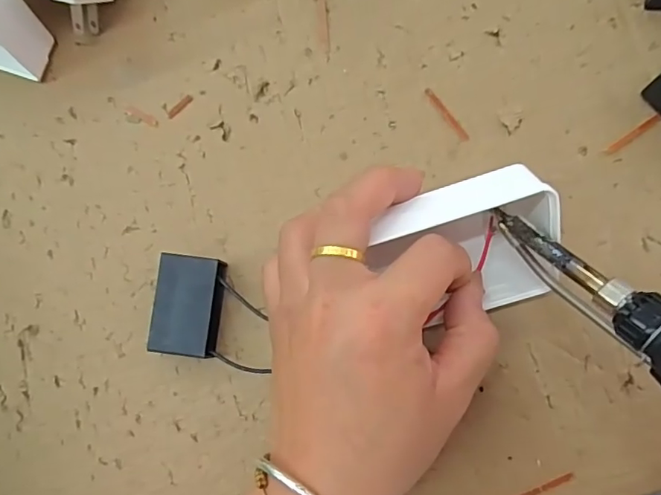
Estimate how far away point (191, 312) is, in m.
0.237
